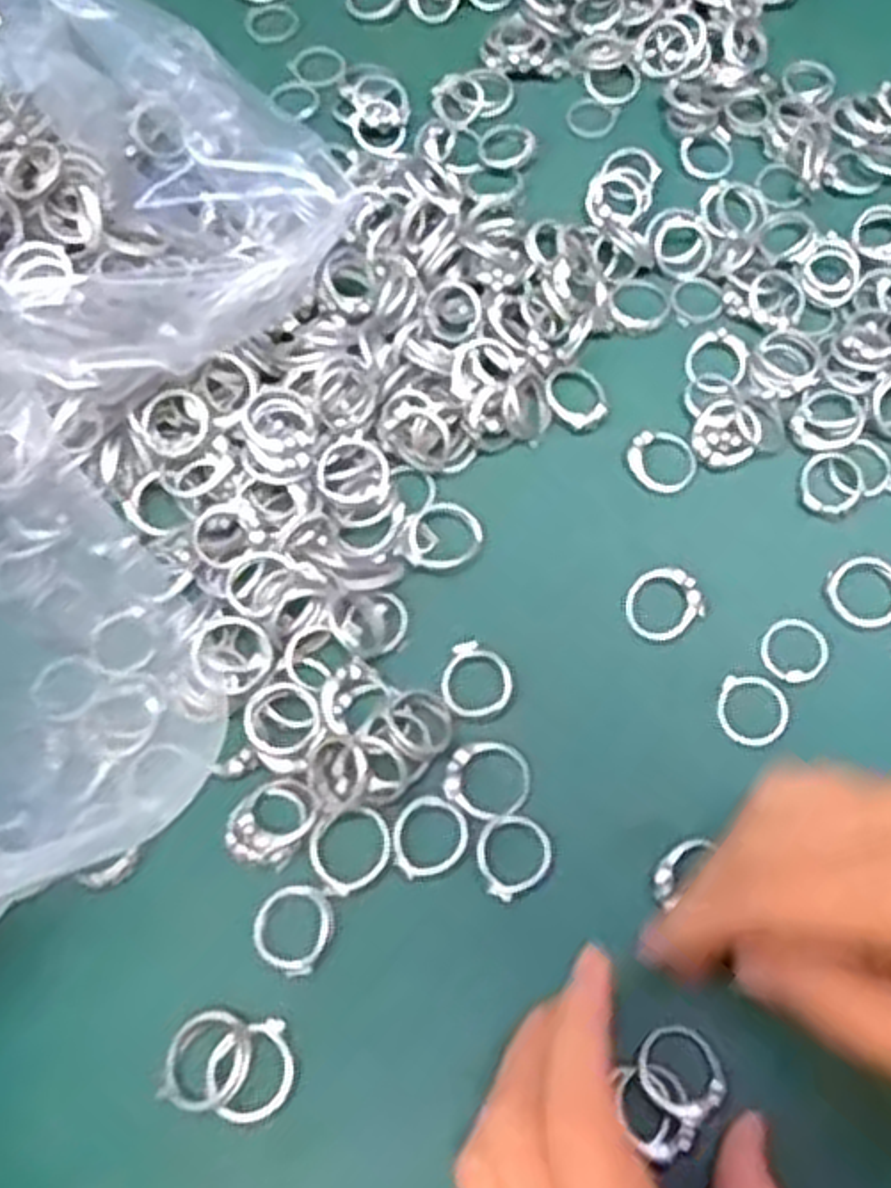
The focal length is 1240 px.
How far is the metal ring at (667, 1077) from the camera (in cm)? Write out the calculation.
Edge pixels: (682, 1025), (682, 1119)
Actual span ≈ 2.4 cm
Apparent span = 1119 - 1025 = 94 px
Depth = focal length * actual span / apparent span = 1240 * 2.4 / 94 = 31.7 cm
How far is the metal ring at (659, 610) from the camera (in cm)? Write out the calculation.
Edge pixels: (623, 606), (705, 607)
Actual span ≈ 2.5 cm
Apparent span = sqrt((705 - 623)^2 + (607 - 606)^2) = 82 px
Depth = focal length * actual span / apparent span = 1240 * 2.5 / 82 = 37.8 cm
